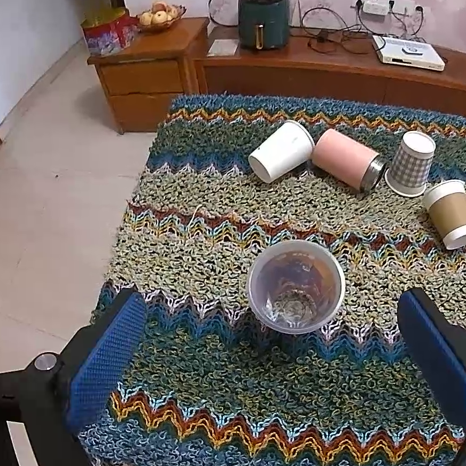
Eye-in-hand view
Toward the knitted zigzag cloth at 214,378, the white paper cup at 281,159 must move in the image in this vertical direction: down.
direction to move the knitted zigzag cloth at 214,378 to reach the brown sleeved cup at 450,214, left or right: right
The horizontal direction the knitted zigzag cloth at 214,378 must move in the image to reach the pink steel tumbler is right.
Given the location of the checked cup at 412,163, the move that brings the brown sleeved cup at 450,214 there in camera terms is 0.04 m to the left, 0.07 m up and 0.05 m forward.
